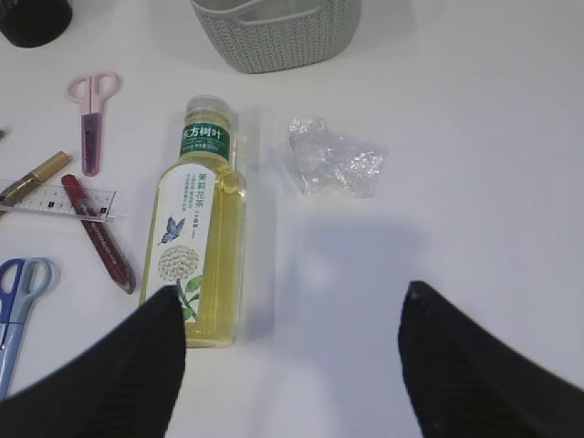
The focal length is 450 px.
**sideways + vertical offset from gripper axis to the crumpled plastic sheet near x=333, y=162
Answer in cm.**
Right 4.2 centimetres, down 5.4 centimetres

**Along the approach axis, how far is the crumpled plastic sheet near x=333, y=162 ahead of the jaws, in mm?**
259 millimetres

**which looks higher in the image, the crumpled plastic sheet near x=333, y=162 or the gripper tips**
The crumpled plastic sheet near x=333, y=162

